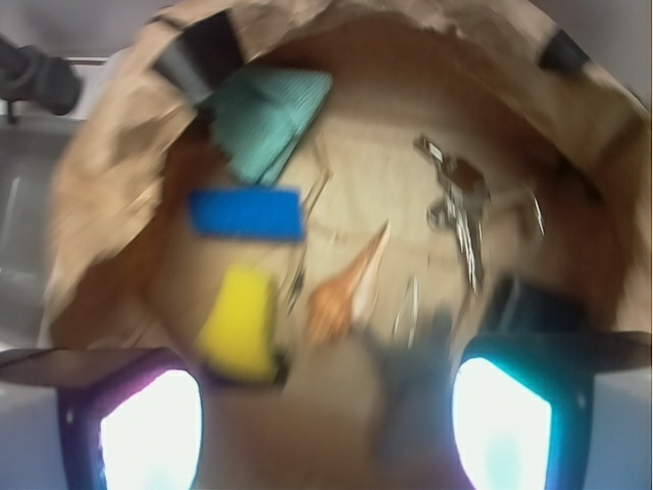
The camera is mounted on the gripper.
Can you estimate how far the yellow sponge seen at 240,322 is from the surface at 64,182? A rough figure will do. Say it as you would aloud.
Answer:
one hundred six millimetres
